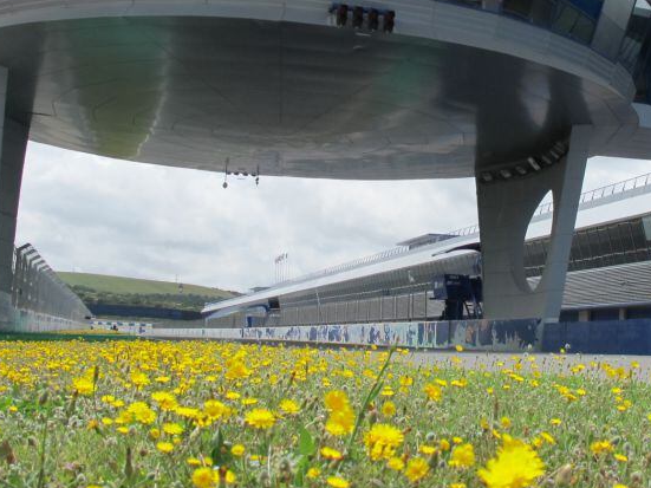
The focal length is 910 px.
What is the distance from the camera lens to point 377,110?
39.0 metres

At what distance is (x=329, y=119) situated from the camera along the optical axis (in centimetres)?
4140

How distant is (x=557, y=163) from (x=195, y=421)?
4043 centimetres

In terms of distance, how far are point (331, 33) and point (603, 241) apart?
46.1 m

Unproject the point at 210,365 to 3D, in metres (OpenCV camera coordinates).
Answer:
(-0.96, 1.03, 8.07)

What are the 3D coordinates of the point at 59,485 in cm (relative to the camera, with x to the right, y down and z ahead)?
(-96, 88, 357)

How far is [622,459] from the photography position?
3.72 meters

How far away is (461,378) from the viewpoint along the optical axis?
345 inches

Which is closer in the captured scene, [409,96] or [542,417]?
[542,417]

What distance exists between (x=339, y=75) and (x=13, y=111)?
52.7 ft

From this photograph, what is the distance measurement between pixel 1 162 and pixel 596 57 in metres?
25.4

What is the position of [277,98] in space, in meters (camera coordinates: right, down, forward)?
(-1.99, -6.05, 38.03)

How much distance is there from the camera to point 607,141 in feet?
136

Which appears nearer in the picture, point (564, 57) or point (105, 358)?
point (105, 358)

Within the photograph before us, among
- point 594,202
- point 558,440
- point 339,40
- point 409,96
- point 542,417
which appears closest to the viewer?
point 558,440

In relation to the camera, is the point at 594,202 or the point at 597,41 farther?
the point at 594,202

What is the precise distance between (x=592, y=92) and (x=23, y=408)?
30983 millimetres

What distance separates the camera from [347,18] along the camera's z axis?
28.3 meters

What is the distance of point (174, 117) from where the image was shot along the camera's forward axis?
4299cm

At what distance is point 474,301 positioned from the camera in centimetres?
6064

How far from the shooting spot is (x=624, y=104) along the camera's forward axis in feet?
118

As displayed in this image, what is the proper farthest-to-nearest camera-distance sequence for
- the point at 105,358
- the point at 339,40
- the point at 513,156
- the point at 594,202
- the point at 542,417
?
the point at 594,202 → the point at 513,156 → the point at 339,40 → the point at 105,358 → the point at 542,417

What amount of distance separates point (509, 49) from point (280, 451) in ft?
91.6
